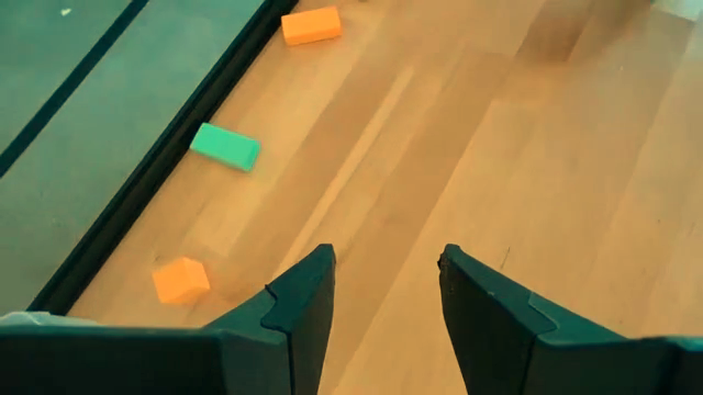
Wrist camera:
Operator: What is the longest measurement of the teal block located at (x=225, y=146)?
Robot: 66 mm.
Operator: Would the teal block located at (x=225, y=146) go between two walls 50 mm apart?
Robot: Yes.
